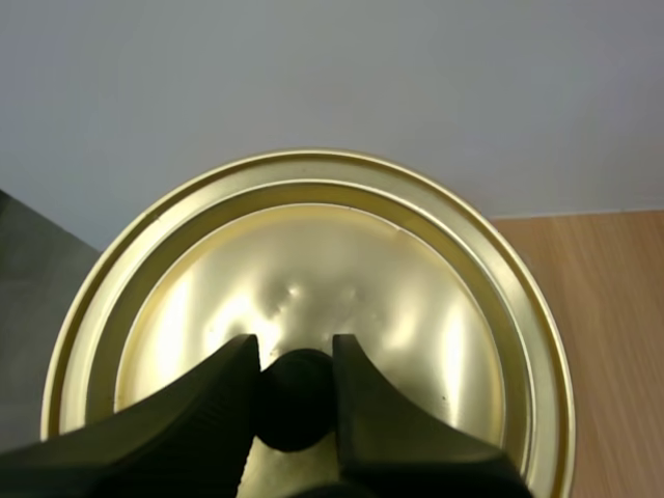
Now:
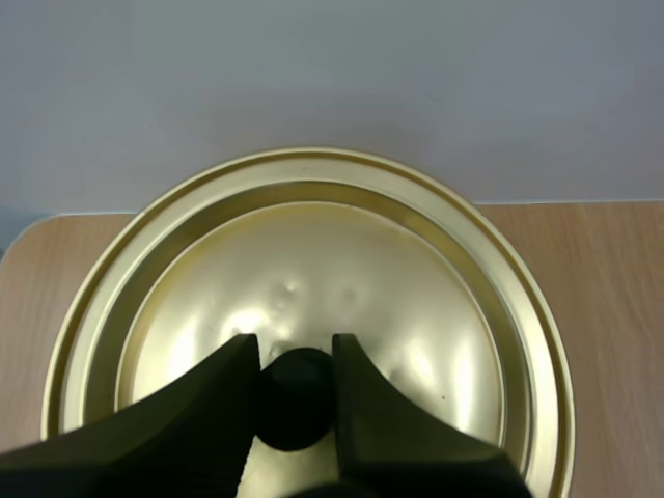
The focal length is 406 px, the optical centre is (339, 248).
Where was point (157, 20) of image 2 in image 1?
[307, 101]
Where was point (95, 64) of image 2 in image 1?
[269, 124]
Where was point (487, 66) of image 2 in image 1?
[467, 118]
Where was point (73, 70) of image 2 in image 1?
[256, 127]
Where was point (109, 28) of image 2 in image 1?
[283, 106]
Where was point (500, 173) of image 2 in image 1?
[492, 190]
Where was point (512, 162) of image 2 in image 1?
[497, 181]
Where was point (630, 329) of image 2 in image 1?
[591, 290]
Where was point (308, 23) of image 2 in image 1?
[377, 100]
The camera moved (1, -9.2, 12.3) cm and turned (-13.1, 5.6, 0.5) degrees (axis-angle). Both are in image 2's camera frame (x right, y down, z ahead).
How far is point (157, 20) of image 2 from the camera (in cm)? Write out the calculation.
In image 1: (307, 101)
Lens distortion: small
Without the rotation = (307, 101) rotated by (13.1, -5.6, -0.5) degrees = (258, -18)
Shift in x = 258 - 157 = 101 px
Pixels from centre = 258 - 339 = -81 px
Depth = (focal length * move right - pixels from centre * move ahead) / shift = (406 * 1 - (-81) * 12.3) / 101 = (406 - (-996.3)) / 101 = 1402.3 / 101 = 13.9 cm
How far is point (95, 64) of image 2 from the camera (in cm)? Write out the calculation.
In image 1: (269, 124)
Lens distortion: small
Without the rotation = (269, 124) rotated by (13.1, -5.6, -0.5) degrees = (216, 9)
Shift in x = 216 - 95 = 121 px
Pixels from centre = 216 - 339 = -123 px
Depth = (focal length * move right - pixels from centre * move ahead) / shift = (406 * 1 - (-123) * 12.3) / 121 = (406 - (-1512.9)) / 121 = 1918.9 / 121 = 15.9 cm
